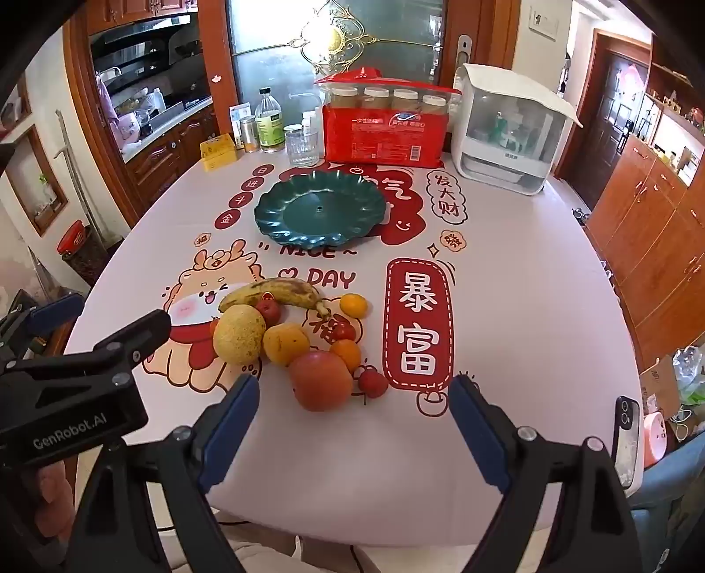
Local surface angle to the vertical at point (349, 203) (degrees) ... 86
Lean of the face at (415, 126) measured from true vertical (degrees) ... 0
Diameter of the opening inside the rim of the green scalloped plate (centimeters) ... 21.3
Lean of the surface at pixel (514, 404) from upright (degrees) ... 90
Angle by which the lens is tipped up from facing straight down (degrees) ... 37
